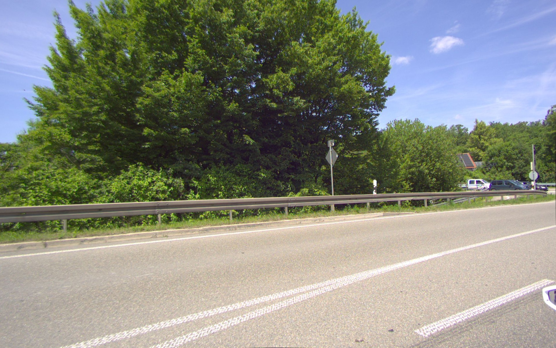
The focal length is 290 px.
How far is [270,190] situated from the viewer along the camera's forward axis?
1213cm

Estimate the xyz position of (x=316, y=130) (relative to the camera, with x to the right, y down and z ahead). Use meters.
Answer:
(1.67, -2.06, 13.29)

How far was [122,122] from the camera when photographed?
36.0 ft

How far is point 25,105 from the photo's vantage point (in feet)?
30.6

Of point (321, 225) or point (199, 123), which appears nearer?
point (321, 225)

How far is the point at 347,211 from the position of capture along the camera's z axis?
10.3 metres

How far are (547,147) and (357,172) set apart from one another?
193 ft

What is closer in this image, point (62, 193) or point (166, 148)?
point (62, 193)

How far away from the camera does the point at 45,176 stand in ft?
27.8

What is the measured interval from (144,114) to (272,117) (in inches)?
209

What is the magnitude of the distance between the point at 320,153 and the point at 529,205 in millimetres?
10833

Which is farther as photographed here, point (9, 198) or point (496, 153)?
point (496, 153)

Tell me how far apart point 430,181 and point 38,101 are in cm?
2805

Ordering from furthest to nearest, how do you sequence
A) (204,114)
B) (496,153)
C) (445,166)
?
(496,153) > (445,166) > (204,114)

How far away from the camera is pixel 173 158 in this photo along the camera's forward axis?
37.5 ft

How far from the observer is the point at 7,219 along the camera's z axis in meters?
5.61

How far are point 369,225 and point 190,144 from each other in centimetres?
753

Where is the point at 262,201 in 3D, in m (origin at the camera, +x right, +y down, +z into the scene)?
(-0.55, 0.75, 8.84)

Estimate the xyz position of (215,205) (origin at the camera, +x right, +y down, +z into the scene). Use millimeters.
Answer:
(-1809, 789, 7995)

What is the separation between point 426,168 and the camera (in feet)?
82.8

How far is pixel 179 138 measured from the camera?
33.1ft

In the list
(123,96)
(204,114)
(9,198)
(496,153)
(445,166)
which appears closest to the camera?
(9,198)

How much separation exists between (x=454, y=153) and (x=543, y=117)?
39.2 meters
